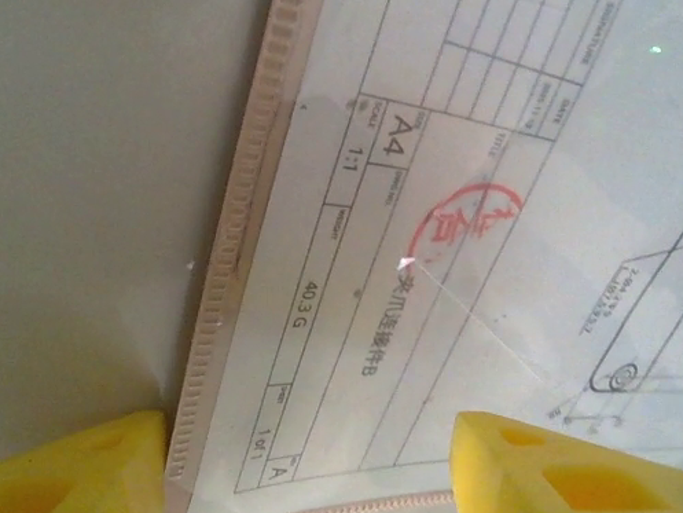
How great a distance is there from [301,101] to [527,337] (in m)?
0.081

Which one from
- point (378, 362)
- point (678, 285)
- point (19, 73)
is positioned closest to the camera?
point (19, 73)

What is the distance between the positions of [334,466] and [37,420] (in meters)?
0.066

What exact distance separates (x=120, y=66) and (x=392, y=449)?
10.3 cm

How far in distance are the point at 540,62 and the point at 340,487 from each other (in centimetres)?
10.2

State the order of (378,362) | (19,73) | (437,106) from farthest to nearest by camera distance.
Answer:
(378,362), (437,106), (19,73)

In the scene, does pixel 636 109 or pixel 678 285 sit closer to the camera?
pixel 636 109

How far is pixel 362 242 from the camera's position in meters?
0.095

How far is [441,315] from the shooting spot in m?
0.113

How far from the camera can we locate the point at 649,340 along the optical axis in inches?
5.91

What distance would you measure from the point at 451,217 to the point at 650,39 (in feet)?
0.153

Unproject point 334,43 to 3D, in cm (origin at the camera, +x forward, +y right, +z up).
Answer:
(7.5, -0.1, 3.0)

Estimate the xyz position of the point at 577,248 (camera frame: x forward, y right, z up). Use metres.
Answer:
(0.119, 0.051, 0.002)

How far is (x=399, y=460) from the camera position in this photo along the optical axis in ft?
0.440

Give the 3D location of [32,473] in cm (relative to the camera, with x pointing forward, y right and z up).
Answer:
(7.1, -4.2, -2.9)

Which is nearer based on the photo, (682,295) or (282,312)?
(282,312)

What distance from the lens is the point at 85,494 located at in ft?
0.214

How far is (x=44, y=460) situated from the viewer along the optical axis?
73 mm

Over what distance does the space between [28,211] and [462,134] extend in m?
0.068

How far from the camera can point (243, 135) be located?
3.03 inches

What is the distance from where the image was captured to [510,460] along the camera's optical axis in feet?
0.246

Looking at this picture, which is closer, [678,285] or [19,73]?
[19,73]

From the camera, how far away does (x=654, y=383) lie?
164 millimetres
